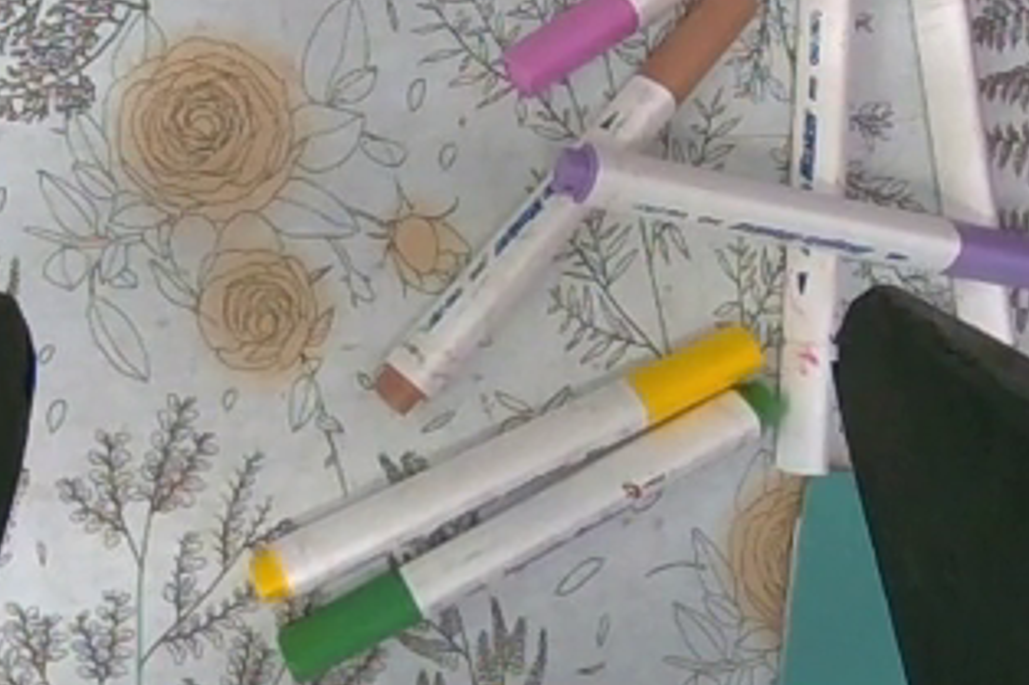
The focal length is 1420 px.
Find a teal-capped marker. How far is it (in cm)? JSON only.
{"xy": [460, 565], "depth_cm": 30.6}
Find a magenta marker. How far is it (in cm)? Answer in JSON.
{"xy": [604, 18], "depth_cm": 31.7}
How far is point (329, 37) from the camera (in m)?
0.32
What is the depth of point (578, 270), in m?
0.32
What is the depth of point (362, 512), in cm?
30.5
